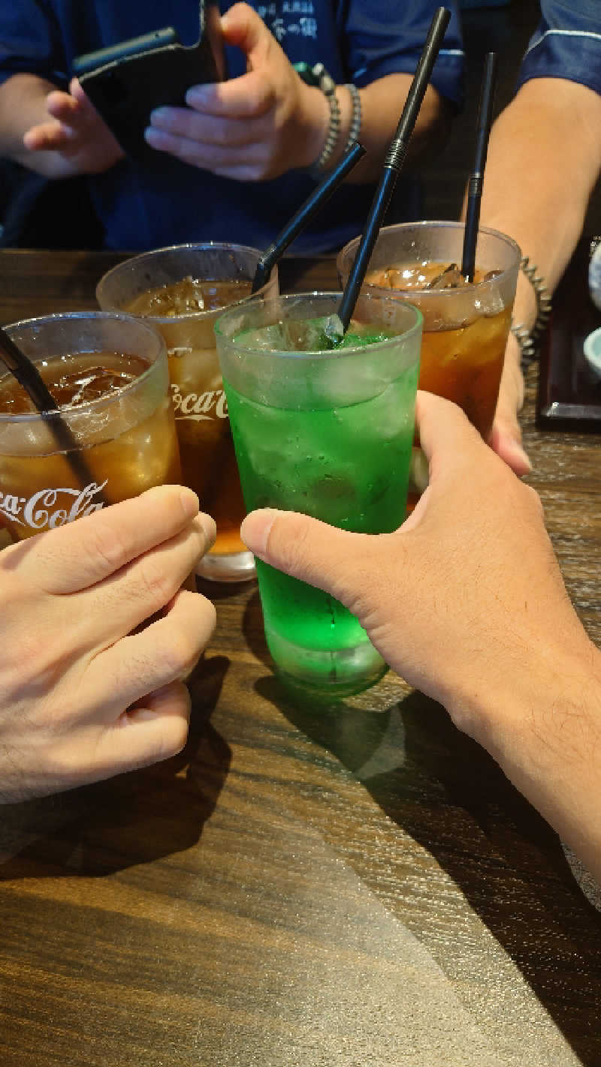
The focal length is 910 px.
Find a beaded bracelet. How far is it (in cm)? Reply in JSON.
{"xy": [540, 314], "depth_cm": 51.8}
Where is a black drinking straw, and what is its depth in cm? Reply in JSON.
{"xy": [392, 164], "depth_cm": 29.9}
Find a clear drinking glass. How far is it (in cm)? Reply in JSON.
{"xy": [321, 457], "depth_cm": 30.9}
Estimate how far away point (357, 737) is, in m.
0.332
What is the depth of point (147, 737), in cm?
29.7
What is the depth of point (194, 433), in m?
0.372
